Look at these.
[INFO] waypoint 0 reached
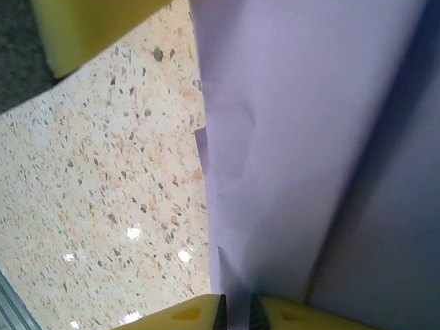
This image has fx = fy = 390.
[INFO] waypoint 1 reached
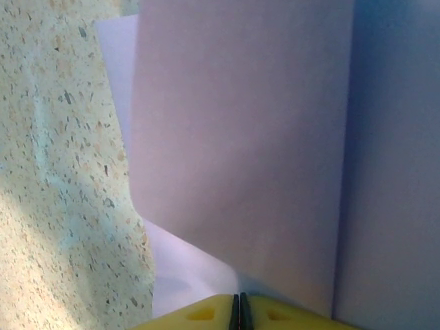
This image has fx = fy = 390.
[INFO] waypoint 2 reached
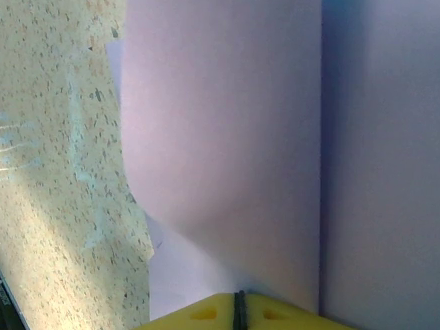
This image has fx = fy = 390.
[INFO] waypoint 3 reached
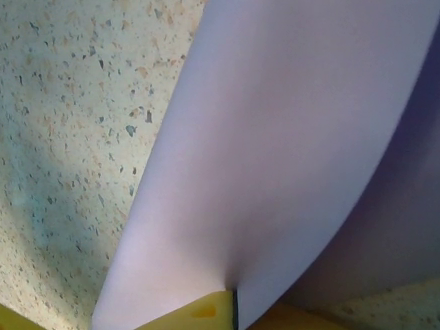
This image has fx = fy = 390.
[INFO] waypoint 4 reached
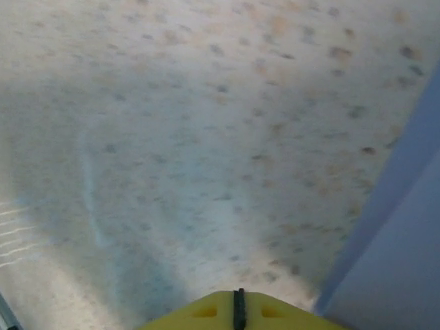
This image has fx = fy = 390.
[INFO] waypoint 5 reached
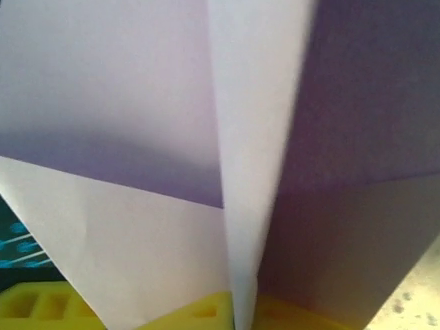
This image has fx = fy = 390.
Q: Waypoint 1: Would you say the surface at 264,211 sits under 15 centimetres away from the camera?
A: yes
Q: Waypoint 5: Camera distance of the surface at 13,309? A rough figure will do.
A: 12 centimetres
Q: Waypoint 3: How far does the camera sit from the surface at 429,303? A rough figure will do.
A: 6 centimetres
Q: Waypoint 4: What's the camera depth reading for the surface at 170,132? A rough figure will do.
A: 14 centimetres
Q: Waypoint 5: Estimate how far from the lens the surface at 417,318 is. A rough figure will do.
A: 10 centimetres
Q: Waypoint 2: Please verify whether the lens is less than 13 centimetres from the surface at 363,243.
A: yes
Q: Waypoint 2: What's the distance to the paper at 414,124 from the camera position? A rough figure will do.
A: 6 centimetres
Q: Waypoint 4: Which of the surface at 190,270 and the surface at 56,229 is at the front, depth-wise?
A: the surface at 190,270
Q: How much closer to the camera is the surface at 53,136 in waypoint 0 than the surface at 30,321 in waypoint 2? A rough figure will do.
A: 20 centimetres
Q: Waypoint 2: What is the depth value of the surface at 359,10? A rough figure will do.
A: 6 centimetres
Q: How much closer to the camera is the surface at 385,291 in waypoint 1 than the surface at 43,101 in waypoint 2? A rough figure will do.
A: 13 centimetres
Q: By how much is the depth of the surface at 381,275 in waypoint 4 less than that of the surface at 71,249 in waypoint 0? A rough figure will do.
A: 9 centimetres
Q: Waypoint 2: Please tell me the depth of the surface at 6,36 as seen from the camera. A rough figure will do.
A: 22 centimetres
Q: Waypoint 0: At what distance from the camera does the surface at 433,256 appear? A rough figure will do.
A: 6 centimetres
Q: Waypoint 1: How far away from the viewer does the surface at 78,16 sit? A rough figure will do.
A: 12 centimetres
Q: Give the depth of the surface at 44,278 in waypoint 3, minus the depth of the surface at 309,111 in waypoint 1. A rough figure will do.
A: 12 centimetres
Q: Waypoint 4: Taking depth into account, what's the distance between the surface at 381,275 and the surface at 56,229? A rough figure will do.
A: 24 centimetres
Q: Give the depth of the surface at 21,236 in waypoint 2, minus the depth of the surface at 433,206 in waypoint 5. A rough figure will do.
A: 22 centimetres
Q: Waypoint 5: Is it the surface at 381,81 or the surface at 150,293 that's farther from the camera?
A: the surface at 150,293
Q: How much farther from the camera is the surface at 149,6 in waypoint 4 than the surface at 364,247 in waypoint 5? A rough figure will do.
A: 4 centimetres
